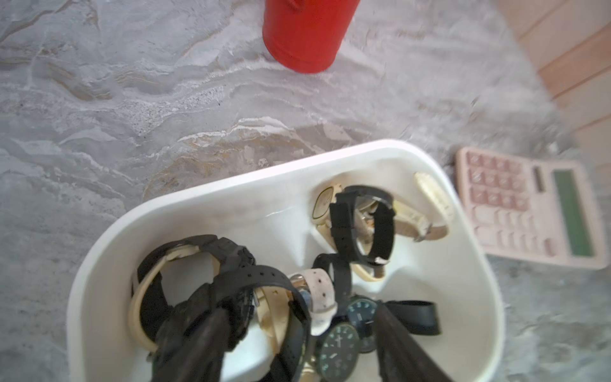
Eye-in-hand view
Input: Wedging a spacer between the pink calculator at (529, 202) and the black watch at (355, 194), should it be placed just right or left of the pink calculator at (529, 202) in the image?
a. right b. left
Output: b
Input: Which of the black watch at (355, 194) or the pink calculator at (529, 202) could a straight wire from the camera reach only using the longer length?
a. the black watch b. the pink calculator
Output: b
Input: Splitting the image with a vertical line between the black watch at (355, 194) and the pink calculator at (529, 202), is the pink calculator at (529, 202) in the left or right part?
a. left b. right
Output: b
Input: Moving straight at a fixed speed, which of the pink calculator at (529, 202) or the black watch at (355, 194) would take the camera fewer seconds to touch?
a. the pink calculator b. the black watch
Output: b
